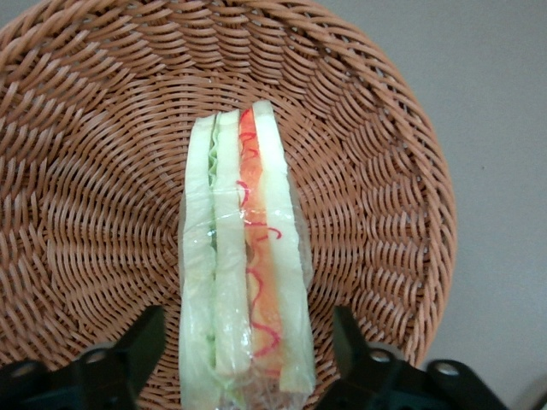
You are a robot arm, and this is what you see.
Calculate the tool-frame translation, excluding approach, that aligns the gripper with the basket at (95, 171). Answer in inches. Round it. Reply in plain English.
In the gripper frame, pointing the fingers straight at the basket at (95, 171) calls for a shift of 4 inches left and 3 inches up.
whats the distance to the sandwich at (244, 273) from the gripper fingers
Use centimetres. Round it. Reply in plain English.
The gap from the gripper tips to the sandwich at (244, 273) is around 5 centimetres.
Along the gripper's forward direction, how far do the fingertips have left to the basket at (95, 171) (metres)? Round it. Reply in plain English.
In the pointing direction, the distance still to close between the jaws and the basket at (95, 171) is 0.06 metres.
